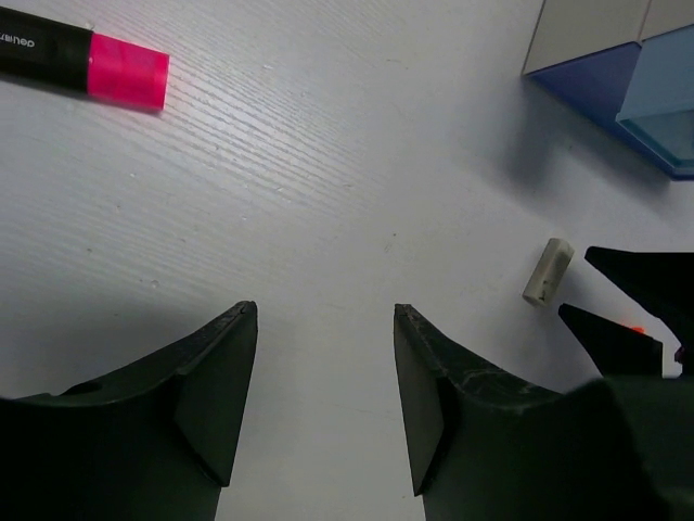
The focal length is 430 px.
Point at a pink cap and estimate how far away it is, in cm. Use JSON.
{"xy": [128, 73], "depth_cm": 19.0}
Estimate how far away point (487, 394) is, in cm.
7.0
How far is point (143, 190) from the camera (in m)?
0.214
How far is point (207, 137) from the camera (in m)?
0.224
